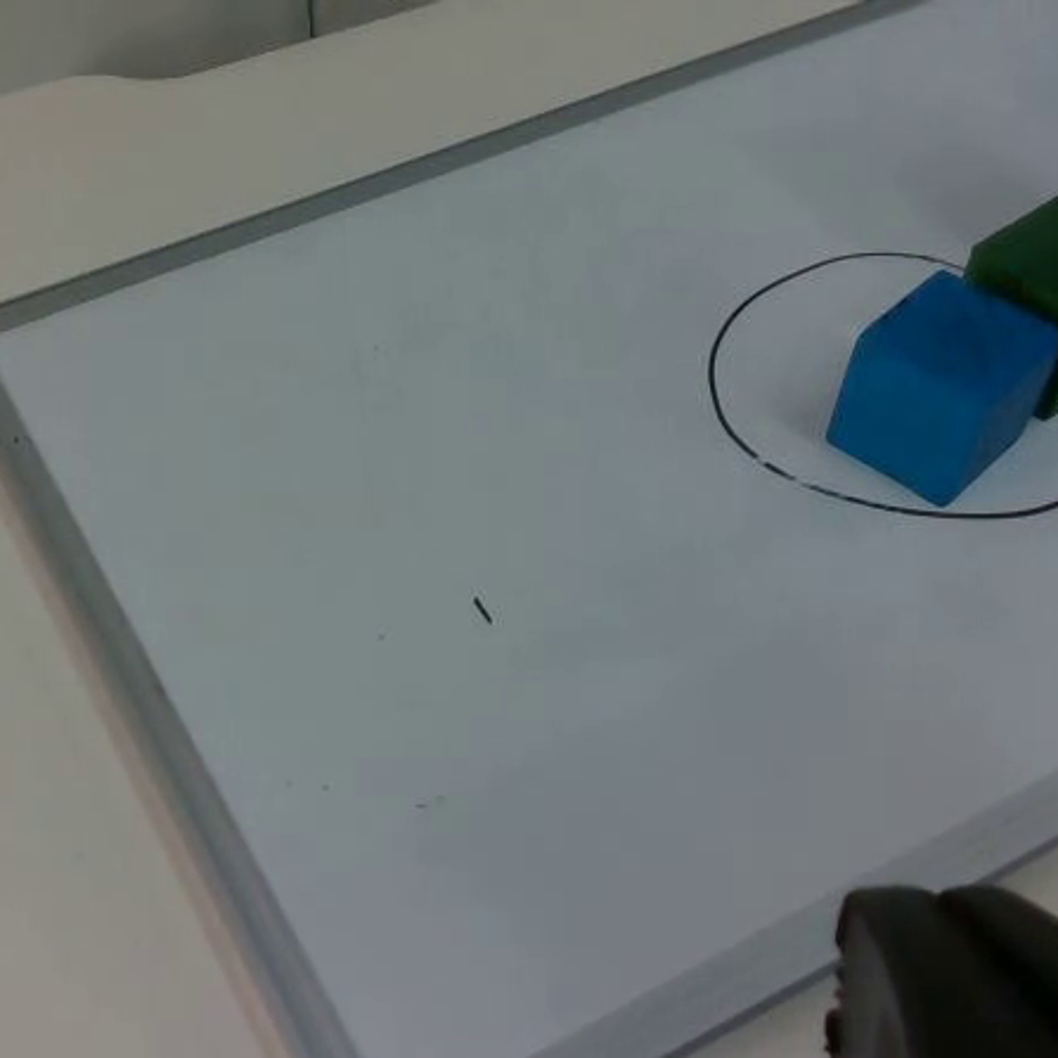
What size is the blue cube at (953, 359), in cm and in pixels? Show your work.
Physical size ≈ 6.7 cm
Edges: (892, 476), (988, 294)
Size in the image = √((988 − 892)² + (476 − 294)²) = 206 px
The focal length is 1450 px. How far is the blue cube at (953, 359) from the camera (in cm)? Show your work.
Distance from the camera = focal length × physical size ÷ size in the image = 1450 × 6.7 ÷ 206 = 47.2 cm
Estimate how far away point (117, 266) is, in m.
0.617
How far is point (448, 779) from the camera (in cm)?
44.6
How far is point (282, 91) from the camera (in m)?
0.701
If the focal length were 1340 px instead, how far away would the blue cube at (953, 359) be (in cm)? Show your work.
Distance from the camera = focal length × physical size ÷ size in the image = 1340 × 6.7 ÷ 206 = 43.6 cm
